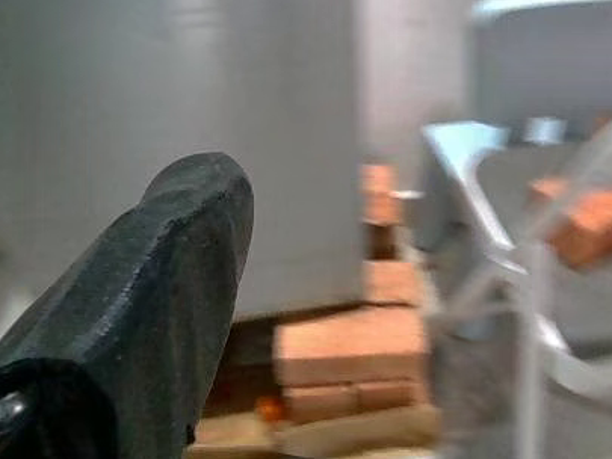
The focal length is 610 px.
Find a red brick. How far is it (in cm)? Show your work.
Pixel: (370, 343)
Edges: (276, 350), (425, 340)
Span in pixels = √((425 - 276)² + (350 - 340)²) = 149 px
True span ≈ 19.9 cm
Distance from the camera = focal length · true span / span in pixels = 610 · 19.9 / 149 = 81.5 cm
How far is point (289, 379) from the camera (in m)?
0.815
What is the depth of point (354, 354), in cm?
80.4
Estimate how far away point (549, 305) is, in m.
0.572
